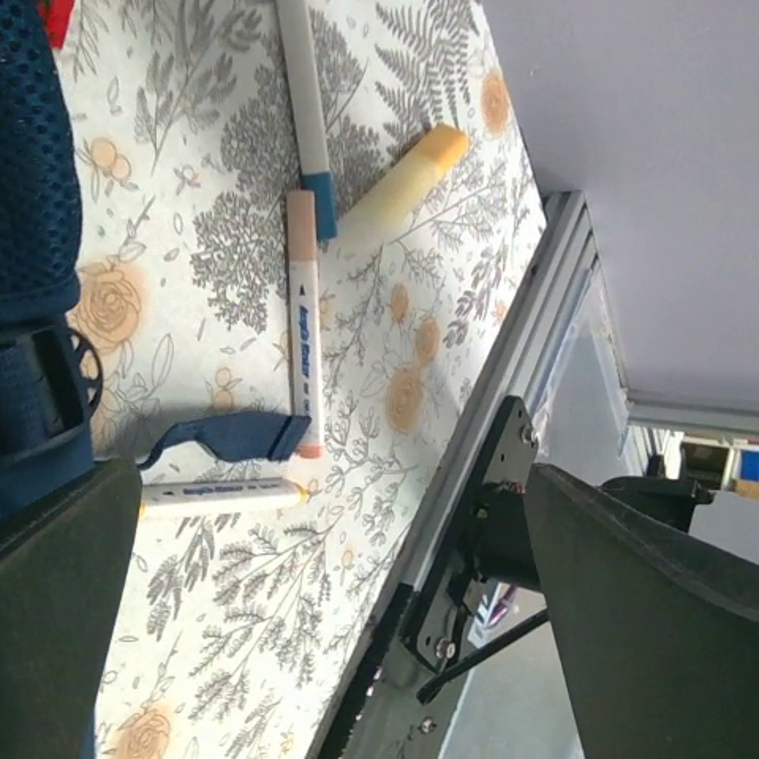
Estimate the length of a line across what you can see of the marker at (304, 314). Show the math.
Actual span ≈ 12.5 cm
Endpoints: (298, 190), (311, 457)
Apparent span = √((311 - 298)² + (457 - 190)²) = 267 px
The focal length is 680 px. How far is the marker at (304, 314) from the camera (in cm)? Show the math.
Distance from the camera = focal length × actual span / apparent span = 680 × 12.5 / 267 = 31.8 cm
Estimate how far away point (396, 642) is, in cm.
41.1
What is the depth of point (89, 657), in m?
0.12
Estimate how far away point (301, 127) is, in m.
0.30
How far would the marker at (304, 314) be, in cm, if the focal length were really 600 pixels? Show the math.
Distance from the camera = focal length × actual span / apparent span = 600 × 12.5 / 267 = 28.1 cm
